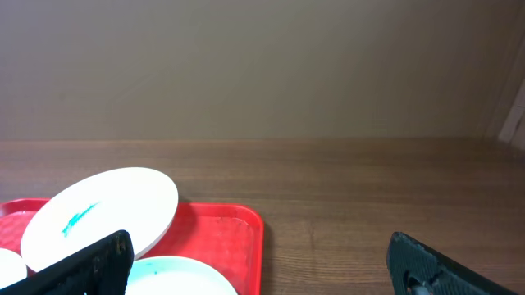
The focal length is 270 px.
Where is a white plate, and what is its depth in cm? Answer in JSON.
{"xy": [103, 208], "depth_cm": 38.3}
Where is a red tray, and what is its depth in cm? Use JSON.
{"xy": [238, 225], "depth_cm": 36.7}
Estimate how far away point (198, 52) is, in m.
0.542
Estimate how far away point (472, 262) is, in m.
0.309
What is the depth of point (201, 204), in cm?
38.8
